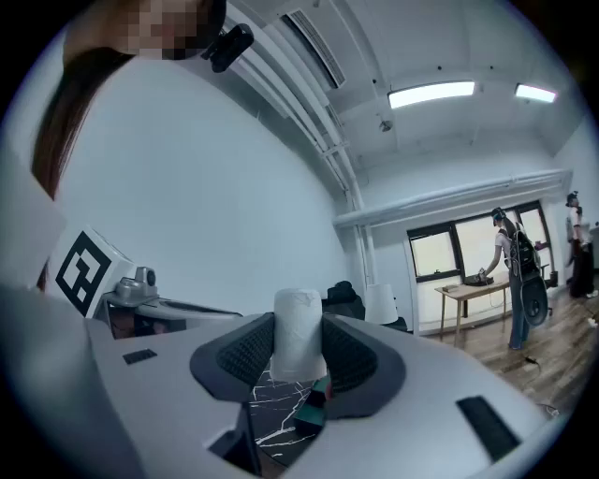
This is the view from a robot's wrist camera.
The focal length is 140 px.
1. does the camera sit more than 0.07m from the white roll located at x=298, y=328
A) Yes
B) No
A
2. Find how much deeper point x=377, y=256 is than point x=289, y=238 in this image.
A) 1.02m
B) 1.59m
A
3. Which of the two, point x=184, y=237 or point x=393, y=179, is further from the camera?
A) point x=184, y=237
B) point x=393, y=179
B
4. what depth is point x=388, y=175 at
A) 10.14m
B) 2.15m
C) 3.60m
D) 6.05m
B
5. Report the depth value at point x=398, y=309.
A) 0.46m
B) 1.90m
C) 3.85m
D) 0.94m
B
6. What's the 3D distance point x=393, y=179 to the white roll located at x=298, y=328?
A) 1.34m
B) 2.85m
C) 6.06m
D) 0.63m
B
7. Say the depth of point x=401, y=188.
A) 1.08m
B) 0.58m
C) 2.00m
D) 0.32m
C
